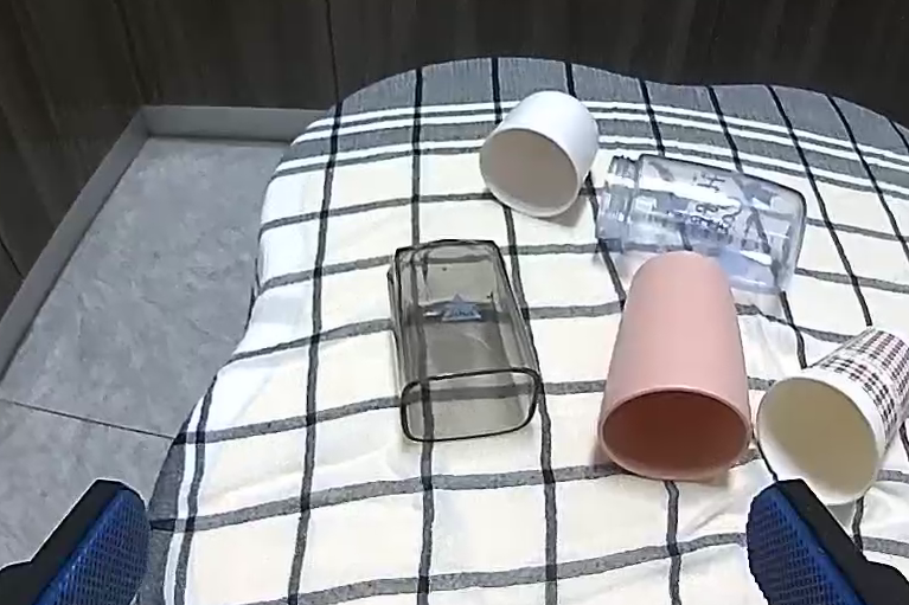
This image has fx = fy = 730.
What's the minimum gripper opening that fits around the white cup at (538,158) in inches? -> 2.5 inches
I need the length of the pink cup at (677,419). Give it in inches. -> 4.8 inches
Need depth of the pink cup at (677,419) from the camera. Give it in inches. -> 14.1 inches
